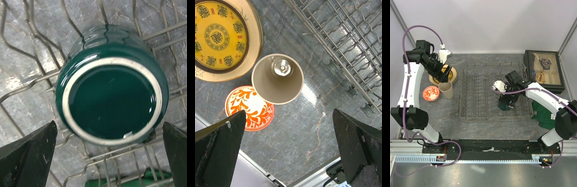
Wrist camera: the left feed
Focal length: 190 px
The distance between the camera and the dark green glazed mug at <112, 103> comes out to 13.3cm.
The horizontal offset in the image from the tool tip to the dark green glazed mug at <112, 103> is 0.3cm to the right.
